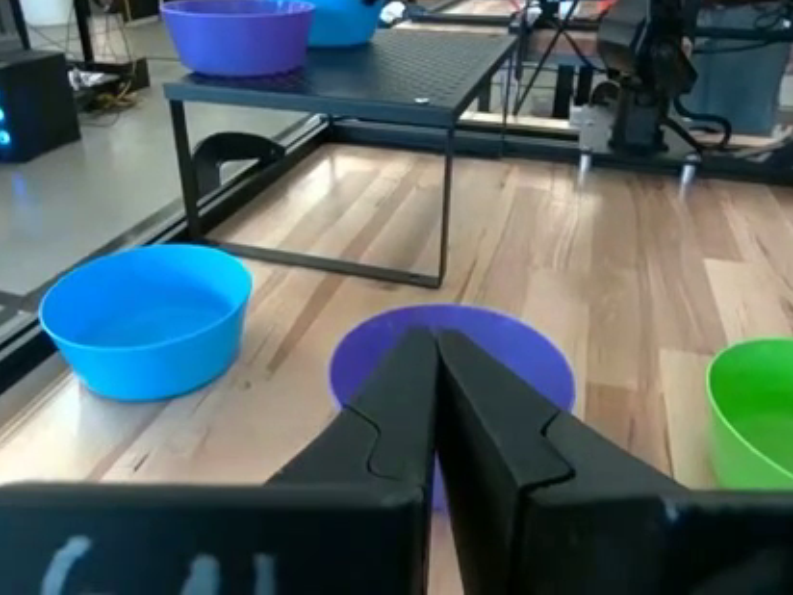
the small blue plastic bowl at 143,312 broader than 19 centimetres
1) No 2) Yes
1)
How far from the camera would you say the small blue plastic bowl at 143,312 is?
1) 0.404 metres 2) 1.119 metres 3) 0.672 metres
1)
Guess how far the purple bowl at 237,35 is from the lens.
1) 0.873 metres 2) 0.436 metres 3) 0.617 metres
2)
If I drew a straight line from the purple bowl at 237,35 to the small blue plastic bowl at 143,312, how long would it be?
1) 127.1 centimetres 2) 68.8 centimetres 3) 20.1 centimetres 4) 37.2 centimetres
3)
